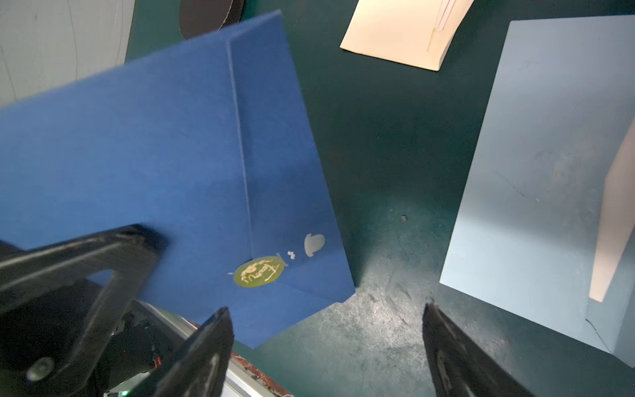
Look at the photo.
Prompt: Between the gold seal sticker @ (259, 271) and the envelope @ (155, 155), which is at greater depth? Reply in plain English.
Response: Of the gold seal sticker @ (259, 271) and the envelope @ (155, 155), the one with the larger depth is the gold seal sticker.

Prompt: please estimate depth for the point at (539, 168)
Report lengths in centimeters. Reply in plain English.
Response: Measured from the camera, the point at (539, 168) is 15.3 cm away.

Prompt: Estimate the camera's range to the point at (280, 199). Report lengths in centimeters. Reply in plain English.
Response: From the lens, the point at (280, 199) is about 12.2 cm away.

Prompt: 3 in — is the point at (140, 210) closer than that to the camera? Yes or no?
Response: No.

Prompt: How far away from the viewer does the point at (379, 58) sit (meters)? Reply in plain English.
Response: Relative to the camera, the point at (379, 58) sits at a depth of 0.216 m.

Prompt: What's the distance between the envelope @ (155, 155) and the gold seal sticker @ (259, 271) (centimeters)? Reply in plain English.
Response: The vector from the envelope @ (155, 155) to the gold seal sticker @ (259, 271) has a length of 9.4 cm.

